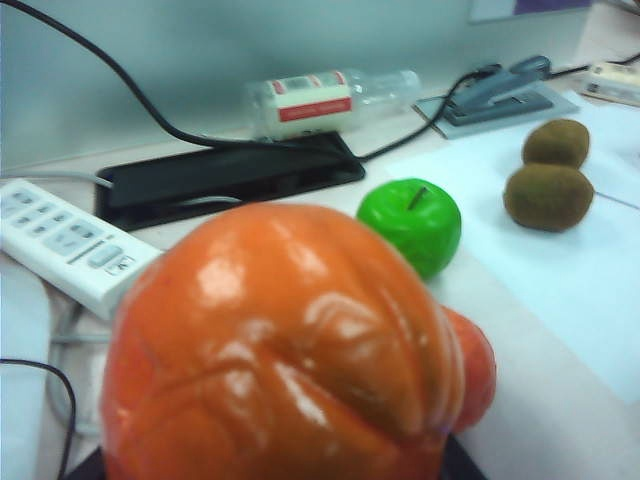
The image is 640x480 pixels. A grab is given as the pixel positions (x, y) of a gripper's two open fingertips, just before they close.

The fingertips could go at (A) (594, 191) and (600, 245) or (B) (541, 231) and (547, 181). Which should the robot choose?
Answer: B

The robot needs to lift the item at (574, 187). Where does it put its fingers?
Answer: [[492, 192], [599, 216]]

